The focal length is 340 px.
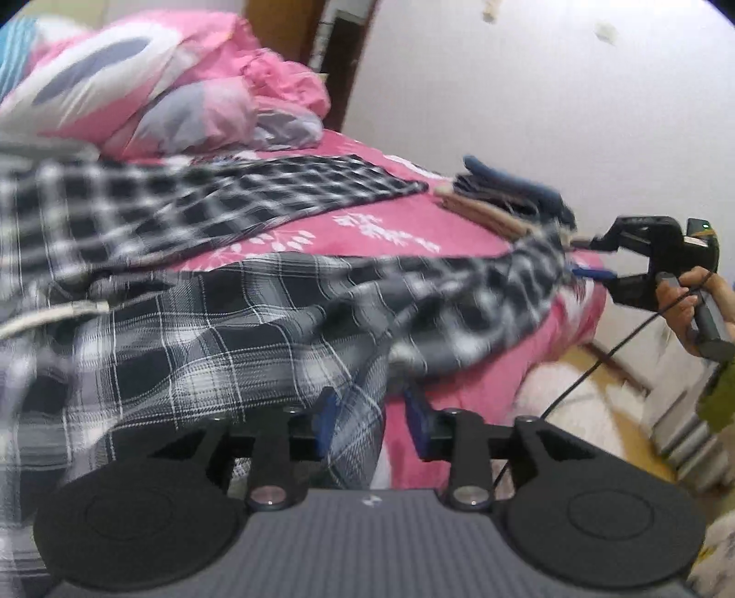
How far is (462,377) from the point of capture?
0.239 meters

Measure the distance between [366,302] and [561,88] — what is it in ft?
4.991

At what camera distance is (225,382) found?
15.3 cm

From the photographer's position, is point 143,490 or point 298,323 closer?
point 143,490

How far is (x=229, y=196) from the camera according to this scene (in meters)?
0.380

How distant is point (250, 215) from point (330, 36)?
3.178 meters

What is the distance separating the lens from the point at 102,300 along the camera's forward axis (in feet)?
0.590

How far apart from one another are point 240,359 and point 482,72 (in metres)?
1.762

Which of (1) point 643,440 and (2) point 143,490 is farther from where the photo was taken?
(1) point 643,440

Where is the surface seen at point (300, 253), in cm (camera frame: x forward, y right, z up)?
(25.6, -5.3, 4.8)

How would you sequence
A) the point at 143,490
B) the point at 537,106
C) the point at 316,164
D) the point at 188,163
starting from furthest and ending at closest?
the point at 537,106 → the point at 316,164 → the point at 188,163 → the point at 143,490

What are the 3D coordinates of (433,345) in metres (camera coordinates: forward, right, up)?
(0.224, 0.042, -0.020)

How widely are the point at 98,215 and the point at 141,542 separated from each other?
369 mm

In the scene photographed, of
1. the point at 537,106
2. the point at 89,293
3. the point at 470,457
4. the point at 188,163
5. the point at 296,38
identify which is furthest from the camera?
the point at 296,38

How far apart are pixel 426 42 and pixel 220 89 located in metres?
1.557

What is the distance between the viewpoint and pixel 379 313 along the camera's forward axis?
9.34 inches

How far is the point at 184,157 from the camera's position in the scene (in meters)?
0.501

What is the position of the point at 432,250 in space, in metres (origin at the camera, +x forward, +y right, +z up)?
(0.386, 0.073, 0.075)

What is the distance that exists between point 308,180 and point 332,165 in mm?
157

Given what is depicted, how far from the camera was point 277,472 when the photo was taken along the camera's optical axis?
0.221 feet

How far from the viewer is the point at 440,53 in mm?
1408

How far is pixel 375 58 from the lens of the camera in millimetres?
1728

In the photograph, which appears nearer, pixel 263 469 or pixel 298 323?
pixel 263 469
